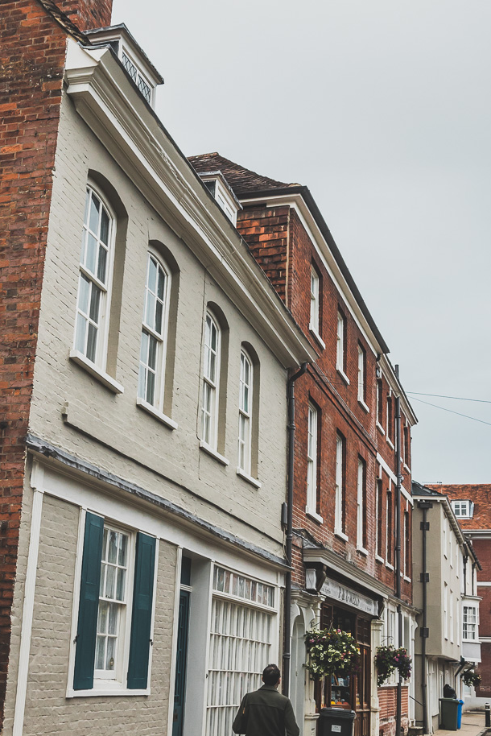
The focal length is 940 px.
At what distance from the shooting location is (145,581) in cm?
969

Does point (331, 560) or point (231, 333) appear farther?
point (331, 560)

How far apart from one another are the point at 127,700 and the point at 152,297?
4362 millimetres

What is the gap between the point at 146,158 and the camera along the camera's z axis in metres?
9.88

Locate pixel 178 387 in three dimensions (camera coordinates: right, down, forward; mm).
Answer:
(-794, 234, 11067)

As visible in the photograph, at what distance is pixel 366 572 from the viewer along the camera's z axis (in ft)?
70.8

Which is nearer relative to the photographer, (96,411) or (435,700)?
(96,411)

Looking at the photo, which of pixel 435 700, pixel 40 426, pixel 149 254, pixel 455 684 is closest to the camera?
pixel 40 426

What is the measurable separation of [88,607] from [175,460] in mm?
2790

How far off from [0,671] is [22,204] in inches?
157

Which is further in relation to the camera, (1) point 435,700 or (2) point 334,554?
(1) point 435,700

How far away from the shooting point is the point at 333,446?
754 inches

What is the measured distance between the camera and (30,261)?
815cm

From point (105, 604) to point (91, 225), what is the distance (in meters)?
3.72

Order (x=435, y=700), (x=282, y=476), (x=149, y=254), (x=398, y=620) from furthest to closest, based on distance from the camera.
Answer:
(x=435, y=700) → (x=398, y=620) → (x=282, y=476) → (x=149, y=254)

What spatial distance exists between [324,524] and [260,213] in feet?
19.9

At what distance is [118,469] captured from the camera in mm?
9290

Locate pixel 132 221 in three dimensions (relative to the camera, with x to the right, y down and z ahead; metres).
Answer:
(-1.19, -1.54, 9.92)

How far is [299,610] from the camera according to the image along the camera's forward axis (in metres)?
15.7

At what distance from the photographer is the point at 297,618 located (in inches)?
624

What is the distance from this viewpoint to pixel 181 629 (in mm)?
11377

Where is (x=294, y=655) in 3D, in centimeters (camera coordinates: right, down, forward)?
(81, 479, 1560)

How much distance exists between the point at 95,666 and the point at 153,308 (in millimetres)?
4009
